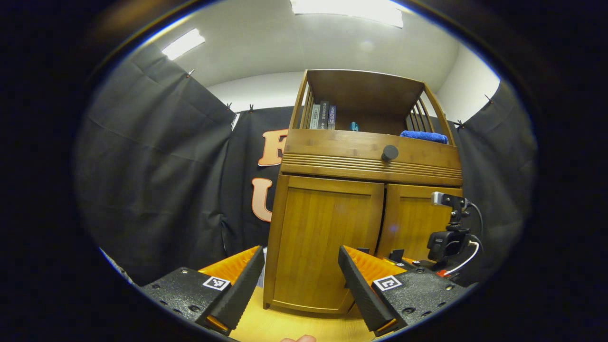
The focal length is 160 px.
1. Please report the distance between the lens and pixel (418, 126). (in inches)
Depth: 17 in.
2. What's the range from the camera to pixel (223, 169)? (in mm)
Maybe 960 mm.
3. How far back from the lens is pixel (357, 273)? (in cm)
I'd say 8 cm.
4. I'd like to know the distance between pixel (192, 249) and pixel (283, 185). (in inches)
It's about 36 in.
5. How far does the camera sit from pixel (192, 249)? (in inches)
Close to 25 in.
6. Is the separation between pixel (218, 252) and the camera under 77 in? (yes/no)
yes
